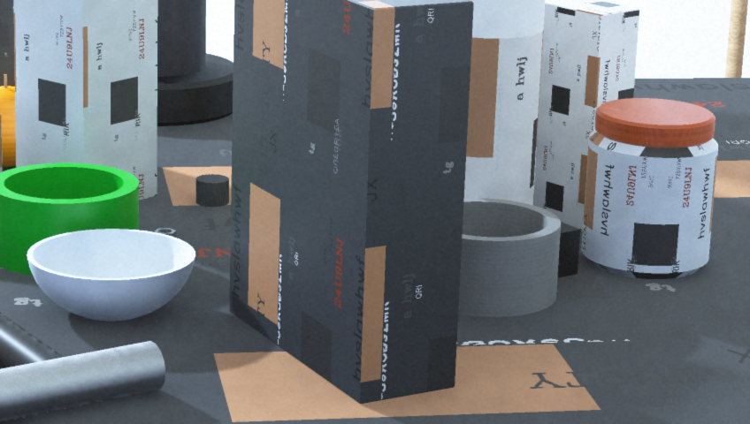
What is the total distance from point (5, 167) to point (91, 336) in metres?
0.37

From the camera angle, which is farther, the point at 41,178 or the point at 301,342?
the point at 41,178

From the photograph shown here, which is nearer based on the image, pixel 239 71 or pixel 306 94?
pixel 306 94

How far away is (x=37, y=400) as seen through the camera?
41.14 inches

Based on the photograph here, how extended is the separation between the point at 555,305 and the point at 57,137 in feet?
1.22

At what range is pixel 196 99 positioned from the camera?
1.65m

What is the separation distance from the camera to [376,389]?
42.92 inches

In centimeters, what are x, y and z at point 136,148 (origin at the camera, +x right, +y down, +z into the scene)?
(-16.6, -4.4, 142.6)

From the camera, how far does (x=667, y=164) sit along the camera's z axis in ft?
4.21

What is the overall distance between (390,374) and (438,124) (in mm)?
138

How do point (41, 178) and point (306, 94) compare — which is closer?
point (306, 94)

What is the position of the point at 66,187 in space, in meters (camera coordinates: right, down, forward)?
(-0.203, -0.016, 1.345)

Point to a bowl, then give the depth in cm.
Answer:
(110, 262), 125.3 cm

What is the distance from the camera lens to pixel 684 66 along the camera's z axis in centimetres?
379.5

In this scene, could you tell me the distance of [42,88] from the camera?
1.40m

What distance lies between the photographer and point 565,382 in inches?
44.51

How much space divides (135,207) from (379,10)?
32.8cm

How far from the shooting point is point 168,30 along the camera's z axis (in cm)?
165.2
